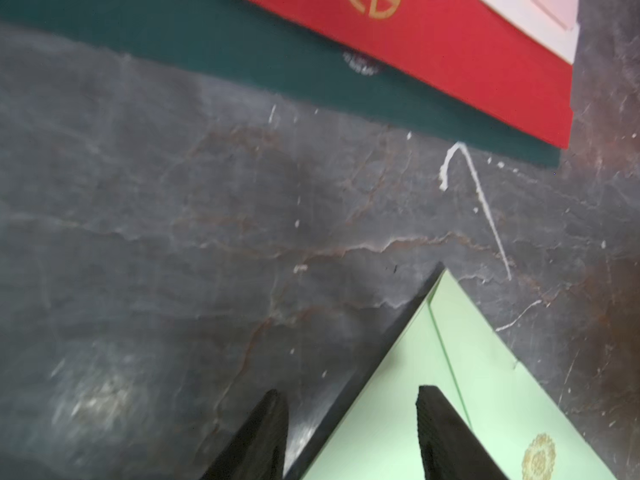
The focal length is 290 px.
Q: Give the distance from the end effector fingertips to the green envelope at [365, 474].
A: Approx. 35 mm
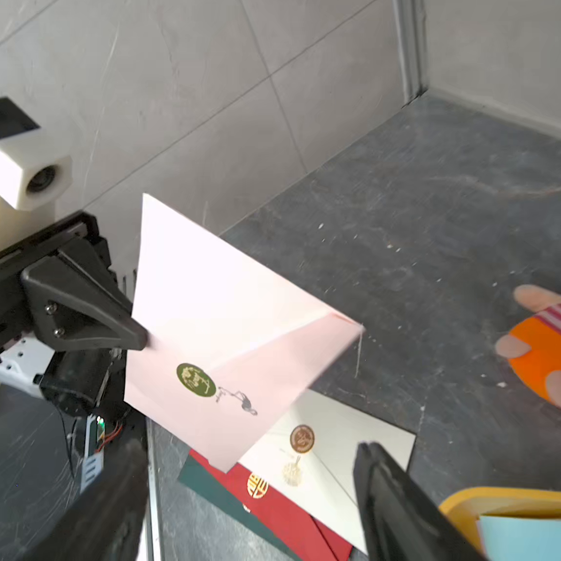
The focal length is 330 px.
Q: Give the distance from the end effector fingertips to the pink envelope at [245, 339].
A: Approx. 79 mm
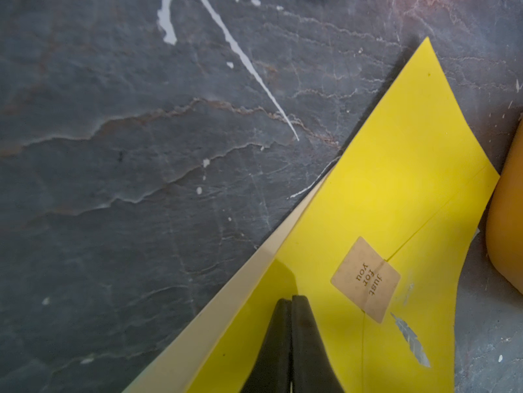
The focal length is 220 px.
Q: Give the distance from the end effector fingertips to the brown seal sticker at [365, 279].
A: Approx. 45 mm
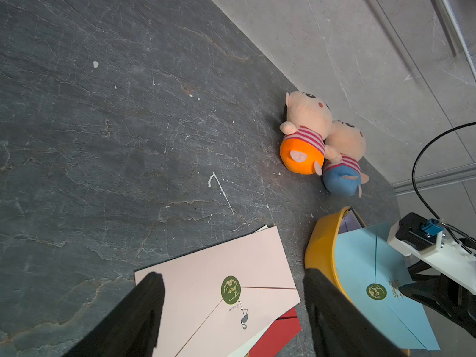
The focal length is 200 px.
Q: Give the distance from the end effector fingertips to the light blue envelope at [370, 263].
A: Approx. 340 mm
